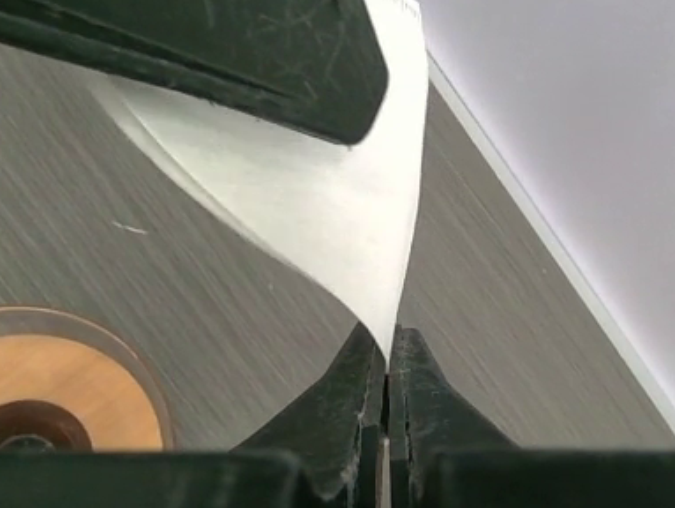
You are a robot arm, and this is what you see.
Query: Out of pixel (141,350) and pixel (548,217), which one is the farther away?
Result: Pixel (548,217).
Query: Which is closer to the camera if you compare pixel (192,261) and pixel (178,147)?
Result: Pixel (178,147).
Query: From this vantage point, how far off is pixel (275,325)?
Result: 21.3 inches.
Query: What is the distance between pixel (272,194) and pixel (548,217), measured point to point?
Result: 24.4 inches.
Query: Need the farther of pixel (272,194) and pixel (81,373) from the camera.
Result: Pixel (81,373).
